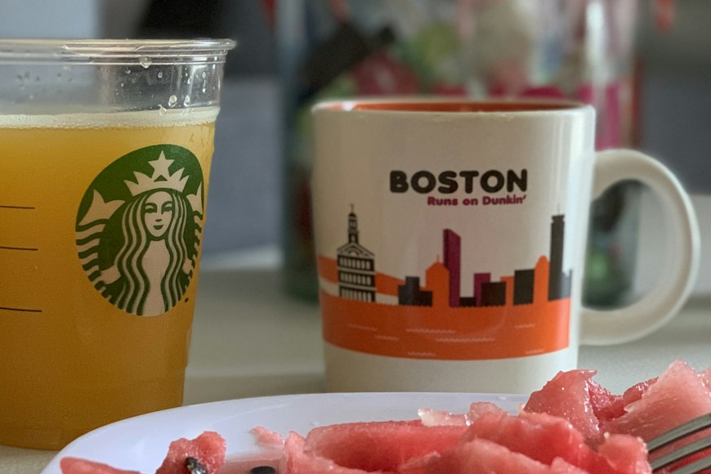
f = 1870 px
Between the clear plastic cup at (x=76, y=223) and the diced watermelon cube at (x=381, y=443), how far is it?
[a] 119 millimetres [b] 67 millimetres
[a] 119 millimetres
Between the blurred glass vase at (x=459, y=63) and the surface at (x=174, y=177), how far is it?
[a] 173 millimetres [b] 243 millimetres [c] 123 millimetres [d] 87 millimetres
[b] 243 millimetres
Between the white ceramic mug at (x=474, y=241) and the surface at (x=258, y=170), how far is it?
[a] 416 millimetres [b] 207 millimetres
[a] 416 millimetres
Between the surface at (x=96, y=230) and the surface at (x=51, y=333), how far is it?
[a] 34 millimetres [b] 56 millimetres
[a] 34 millimetres
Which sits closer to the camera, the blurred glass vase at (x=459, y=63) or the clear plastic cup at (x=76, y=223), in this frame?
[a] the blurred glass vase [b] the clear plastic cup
[b] the clear plastic cup
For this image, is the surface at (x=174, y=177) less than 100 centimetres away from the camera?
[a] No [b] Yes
[b] Yes
